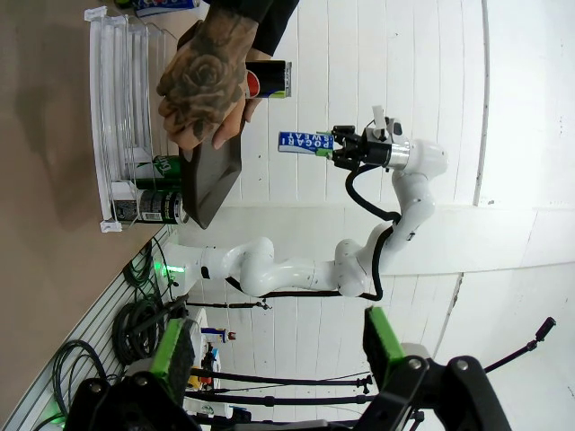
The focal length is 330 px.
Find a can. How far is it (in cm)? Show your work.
Location: (160, 206)
Edges: (150, 190), (150, 223)
Apparent size = 223 - 190 = 33 px
True size ~ 5.5 cm
Distance = focal length * true size / apparent size = 330 * 5.5 / 33 = 55.0 cm
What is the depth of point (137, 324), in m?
0.825
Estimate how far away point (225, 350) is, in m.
2.789
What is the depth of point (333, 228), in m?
2.270
